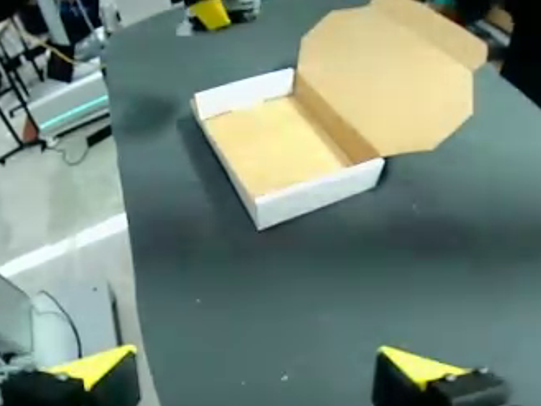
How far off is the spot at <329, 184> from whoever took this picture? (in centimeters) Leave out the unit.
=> 33.2
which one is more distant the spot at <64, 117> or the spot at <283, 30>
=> spot at <64, 117>
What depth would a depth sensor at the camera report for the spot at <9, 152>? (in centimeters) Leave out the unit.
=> 159.8
